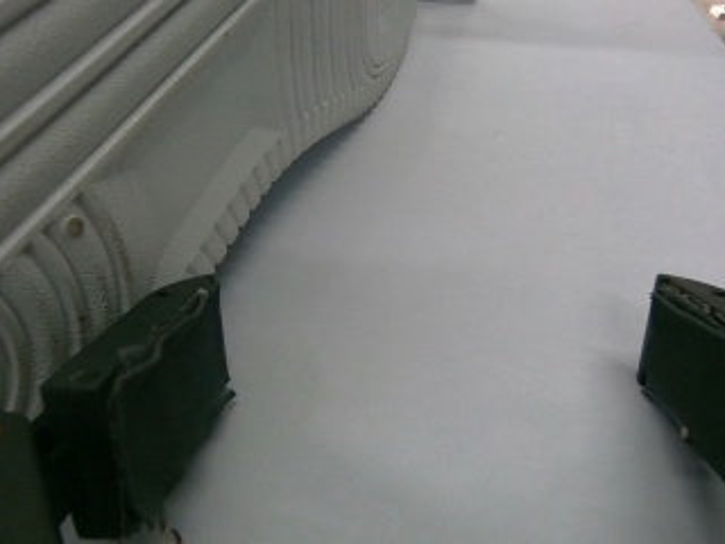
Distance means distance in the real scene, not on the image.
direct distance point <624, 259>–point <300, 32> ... 9.7cm.
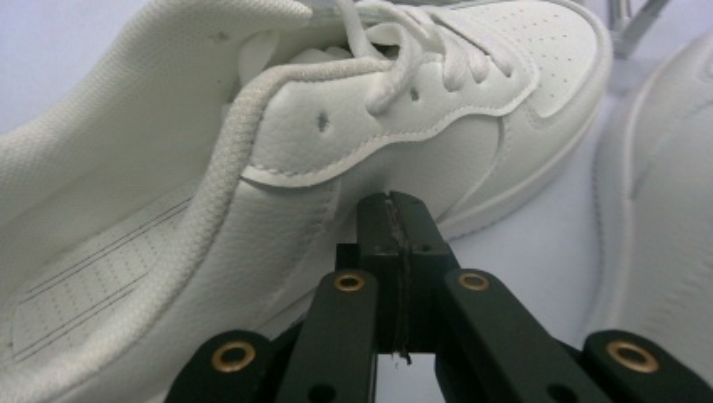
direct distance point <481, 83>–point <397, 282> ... 9.7cm.
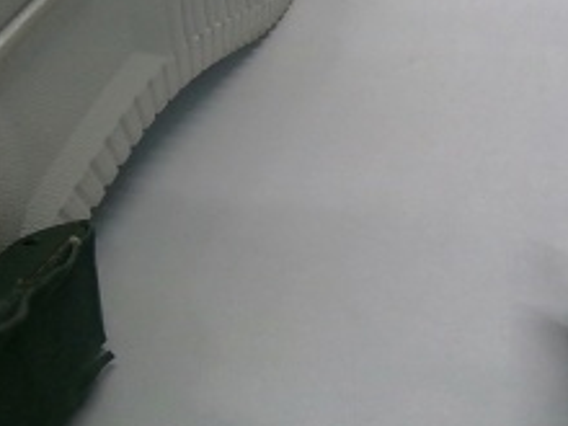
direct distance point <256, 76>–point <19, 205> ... 8.7cm.
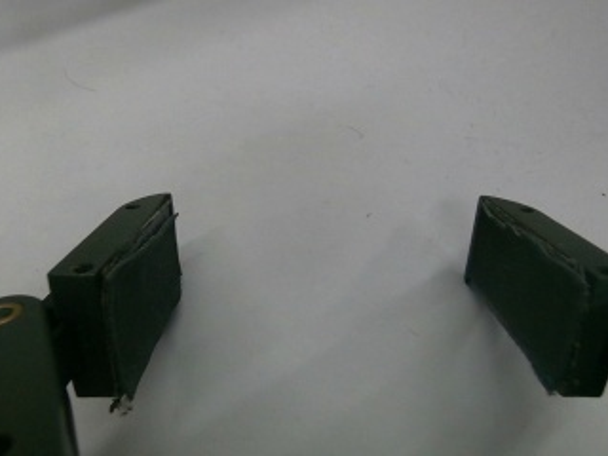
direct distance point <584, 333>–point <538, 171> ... 7.2cm.
